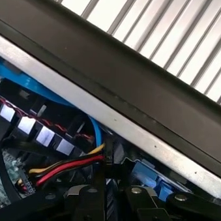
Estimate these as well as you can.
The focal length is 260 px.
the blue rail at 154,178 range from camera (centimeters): 16.9
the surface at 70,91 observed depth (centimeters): 15.4
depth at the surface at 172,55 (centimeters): 33.0
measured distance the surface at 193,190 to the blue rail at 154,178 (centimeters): 2.6
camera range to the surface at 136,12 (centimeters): 32.7
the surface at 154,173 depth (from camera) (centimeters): 17.3
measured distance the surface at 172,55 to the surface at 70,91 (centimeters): 21.1
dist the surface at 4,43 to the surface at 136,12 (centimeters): 21.7
